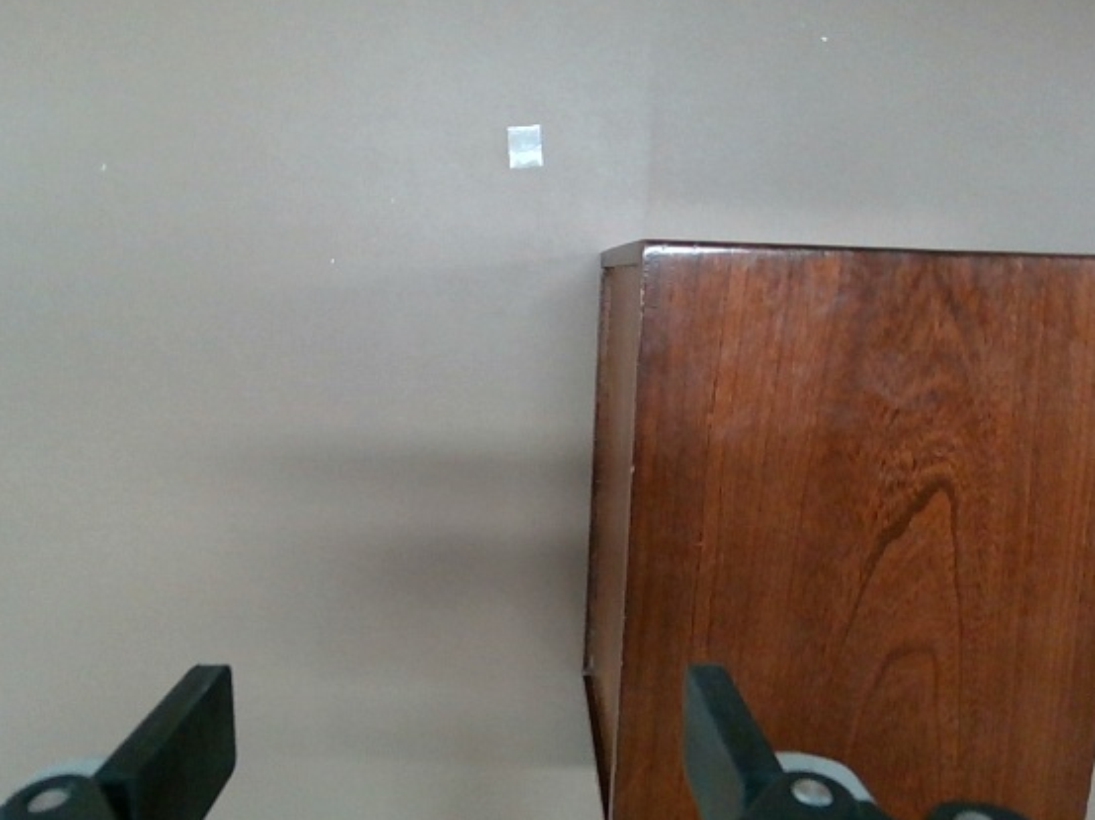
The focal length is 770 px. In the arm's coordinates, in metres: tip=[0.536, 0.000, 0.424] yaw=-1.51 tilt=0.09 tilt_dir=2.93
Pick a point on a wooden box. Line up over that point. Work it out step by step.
Wooden box: pixel (864, 453)
Where the gripper would land: (508, 378)
Gap right in the picture ≈ 0.183 m
Gap up in the picture ≈ -0.008 m
Picture right, in the arm's axes = (cos(yaw), sin(yaw)) = (cos(-1.51), sin(-1.51)) = (0.061, -0.998)
Picture up, in the arm's axes = (-sin(yaw), cos(yaw)) = (0.998, 0.061)
Move = gap right · picture right + gap up · picture up = 0.183 · (0.061, -0.998) + (-0.008) · (0.998, 0.061) = (0.003, -0.183) m
Goal = tip + move = (0.536, 0.000) + (0.003, -0.183) = (0.539, -0.183) m
Length of the move = √(0.003² + (-0.183)²) = 0.183 m
Already lined up (within 0.02 m)? 0.183 ≥ 0.02, so no
